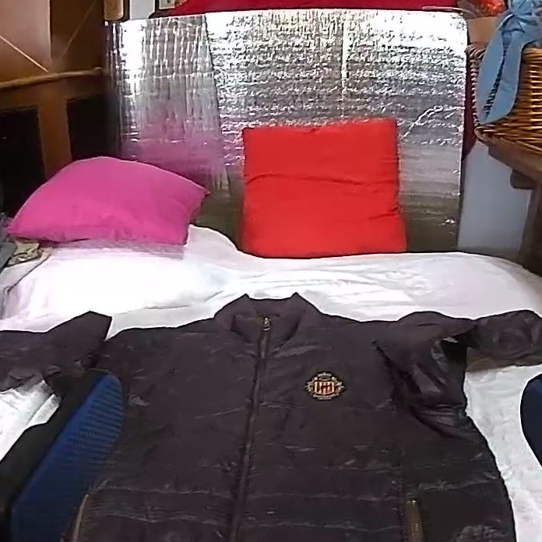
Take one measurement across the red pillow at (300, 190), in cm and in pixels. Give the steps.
Actual span ~ 39.0 cm
Endpoints: (242, 194), (398, 184)
Span in the image = sqrt((398 - 242)**2 + (194 - 184)**2) = 156 px
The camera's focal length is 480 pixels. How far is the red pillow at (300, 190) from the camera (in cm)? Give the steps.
Distance from the camera = focal length * actual span / span in the image = 480 * 39.0 / 156 = 120.0 cm
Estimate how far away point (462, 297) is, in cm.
85.6
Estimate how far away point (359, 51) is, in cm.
118.2
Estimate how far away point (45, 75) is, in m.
0.98
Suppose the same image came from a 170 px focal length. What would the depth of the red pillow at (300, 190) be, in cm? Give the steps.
Distance from the camera = focal length * actual span / span in the image = 170 * 39.0 / 156 = 42.5 cm
